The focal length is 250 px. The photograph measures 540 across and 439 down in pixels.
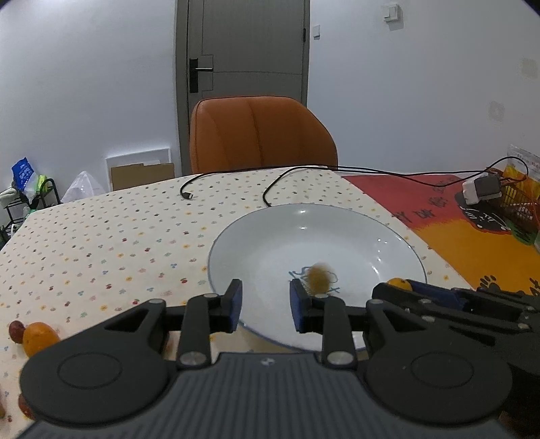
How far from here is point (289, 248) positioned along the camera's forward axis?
0.285 m

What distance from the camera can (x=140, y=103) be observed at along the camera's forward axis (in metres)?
1.293

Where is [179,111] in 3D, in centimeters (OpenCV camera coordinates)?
(-55.9, -72.0, 139.6)

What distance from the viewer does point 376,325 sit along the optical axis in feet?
0.257

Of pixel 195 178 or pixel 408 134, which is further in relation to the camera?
pixel 408 134

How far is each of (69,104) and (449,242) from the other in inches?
75.95

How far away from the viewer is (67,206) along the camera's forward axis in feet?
1.284

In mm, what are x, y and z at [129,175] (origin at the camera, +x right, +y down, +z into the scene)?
(-900, -330, 1436)

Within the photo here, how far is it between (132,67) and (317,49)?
117.3 cm

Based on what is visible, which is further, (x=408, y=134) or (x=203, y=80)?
(x=203, y=80)

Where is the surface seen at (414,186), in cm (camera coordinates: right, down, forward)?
(33.5, -9.0, 50.0)

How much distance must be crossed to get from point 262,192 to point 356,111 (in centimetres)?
99.7

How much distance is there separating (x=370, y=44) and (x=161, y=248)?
1.230 metres

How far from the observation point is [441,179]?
1.866 feet

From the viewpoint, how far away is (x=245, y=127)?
2.111 ft

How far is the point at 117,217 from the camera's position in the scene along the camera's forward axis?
0.351 metres

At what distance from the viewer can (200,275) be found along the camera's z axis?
0.253m

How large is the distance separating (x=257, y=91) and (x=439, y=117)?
116.4cm

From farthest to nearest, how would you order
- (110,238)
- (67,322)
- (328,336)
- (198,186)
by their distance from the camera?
1. (198,186)
2. (110,238)
3. (67,322)
4. (328,336)

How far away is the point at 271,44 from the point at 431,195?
145.6 cm

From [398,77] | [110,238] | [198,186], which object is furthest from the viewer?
[398,77]

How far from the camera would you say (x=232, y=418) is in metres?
0.039

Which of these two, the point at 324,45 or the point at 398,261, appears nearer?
the point at 398,261
